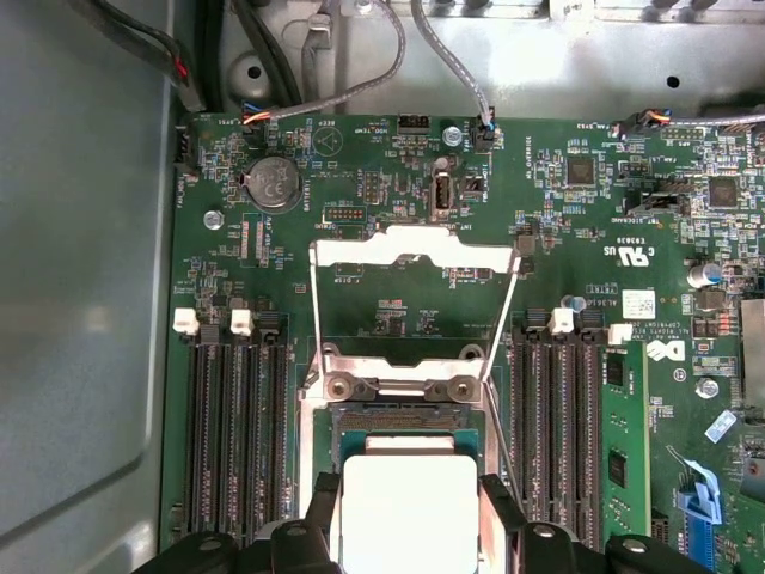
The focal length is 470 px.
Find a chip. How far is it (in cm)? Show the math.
Pixel: (723, 190)
Edge pixels: (723, 177), (723, 207)
Size in the image = 207 - 177 = 30 px
Physical size ≈ 1.2 cm
Depth = focal length * physical size / size in the image = 470 * 1.2 / 30 = 18.8 cm
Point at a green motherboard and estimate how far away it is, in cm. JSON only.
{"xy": [636, 435], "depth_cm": 15.5}
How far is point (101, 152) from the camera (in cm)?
14.4
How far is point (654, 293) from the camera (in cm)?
18.6
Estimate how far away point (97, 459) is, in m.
0.14
